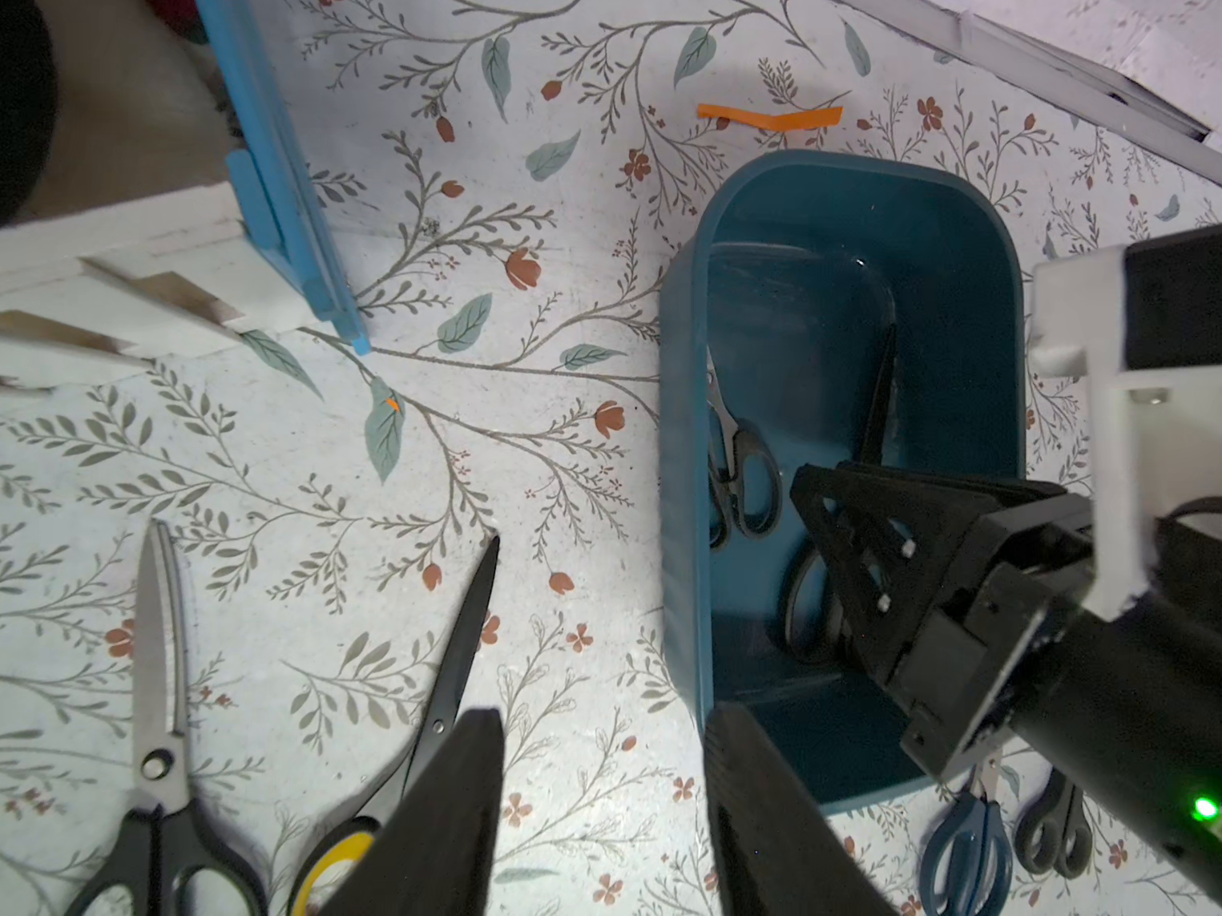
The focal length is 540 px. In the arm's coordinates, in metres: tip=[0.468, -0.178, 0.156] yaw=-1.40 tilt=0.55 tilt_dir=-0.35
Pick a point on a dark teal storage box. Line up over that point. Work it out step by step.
Dark teal storage box: pixel (839, 246)
Where the gripper would land: (521, 551)
Gap right in the image ≈ 0.165 m
Gap up in the image ≈ 0.142 m
Image right, in the arm's axes = (cos(yaw), sin(yaw)) = (cos(-1.40), sin(-1.40)) = (0.170, -0.985)
Image up, in the arm's axes = (-sin(yaw), cos(yaw)) = (0.985, 0.170)
Move = gap right · image right + gap up · image up = 0.165 · (0.170, -0.985) + 0.142 · (0.985, 0.170) = (0.168, -0.138) m
Goal = tip + move = (0.468, -0.178) + (0.168, -0.138) = (0.636, -0.316) m
Distance to move = √(0.168² + (-0.138)²) = 0.217 m
Lined up before moving (within 0.02 m)? 0.217 ≥ 0.02, so no
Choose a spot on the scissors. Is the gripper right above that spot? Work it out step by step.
Scissors: pixel (166, 841)
Where the gripper would land: (521, 551)
Gap right in the image ≈ -0.129 m
Gap up in the image ≈ -0.090 m
Image right, in the arm's axes = (cos(yaw), sin(yaw)) = (cos(-1.40), sin(-1.40)) = (0.170, -0.985)
Image up, in the arm's axes = (-sin(yaw), cos(yaw)) = (0.985, 0.170)
Move = gap right · image right + gap up · image up = -0.129 · (0.170, -0.985) + (-0.090) · (0.985, 0.170) = (-0.111, 0.112) m
Goal = tip + move = (0.468, -0.178) + (-0.111, 0.112) = (0.357, -0.066) m
Distance to move = √((-0.111)² + 0.112²) = 0.158 m
Lined up (within 0.02 m)? 0.158 ≥ 0.02, so no
